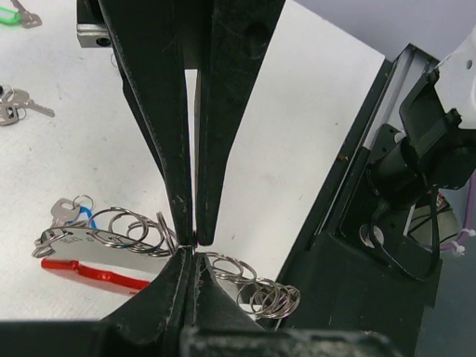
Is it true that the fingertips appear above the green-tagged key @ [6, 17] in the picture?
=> No.
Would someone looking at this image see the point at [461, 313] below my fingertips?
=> Yes.
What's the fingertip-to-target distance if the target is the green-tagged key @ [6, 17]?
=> Estimated at 422 millimeters.
